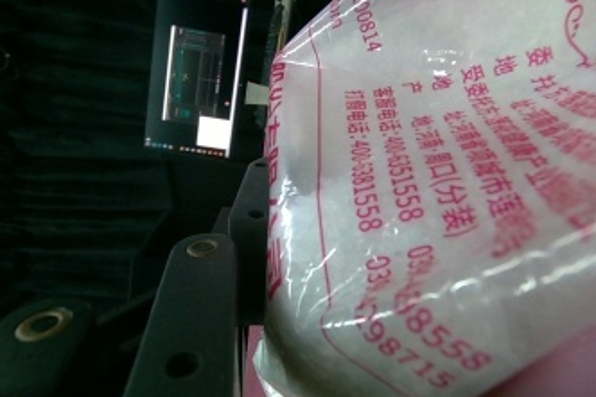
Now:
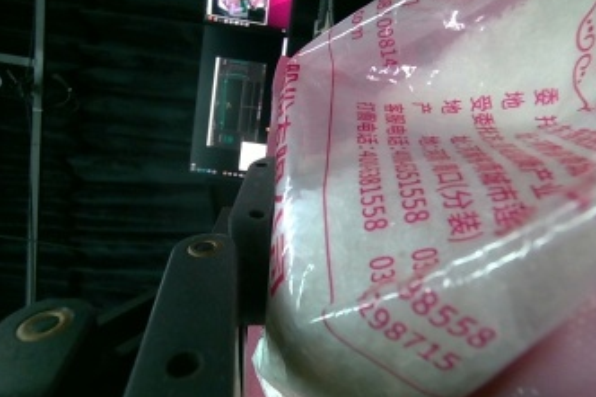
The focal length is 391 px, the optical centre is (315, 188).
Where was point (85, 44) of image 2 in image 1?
[23, 5]
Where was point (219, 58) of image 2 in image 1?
[175, 27]
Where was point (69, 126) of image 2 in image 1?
[8, 96]
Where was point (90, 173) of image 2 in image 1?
[35, 147]
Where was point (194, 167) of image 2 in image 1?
[149, 142]
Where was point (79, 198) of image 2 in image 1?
[23, 174]
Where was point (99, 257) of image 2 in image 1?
[48, 237]
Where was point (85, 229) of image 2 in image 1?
[31, 207]
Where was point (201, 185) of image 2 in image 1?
[157, 161]
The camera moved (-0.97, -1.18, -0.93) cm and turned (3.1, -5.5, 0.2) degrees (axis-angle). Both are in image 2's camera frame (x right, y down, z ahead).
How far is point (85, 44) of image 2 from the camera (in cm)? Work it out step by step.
Match in image 1: (23, 5)
Lens distortion: small
Corrected for the turn = (23, 5) rotated by (-3.1, 5.5, -0.2) degrees = (83, 41)
Shift in y = 41 - 44 = -3 px, too small to triangulate
Estimated depth ≈ 219.2 cm
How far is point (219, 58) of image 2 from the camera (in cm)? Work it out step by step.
Match in image 1: (175, 27)
Lens distortion: small
Corrected for the turn = (175, 27) rotated by (-3.1, 5.5, -0.2) degrees = (218, 56)
Shift in y = 56 - 58 = -2 px, too small to triangulate
Estimated depth ≈ 196.8 cm
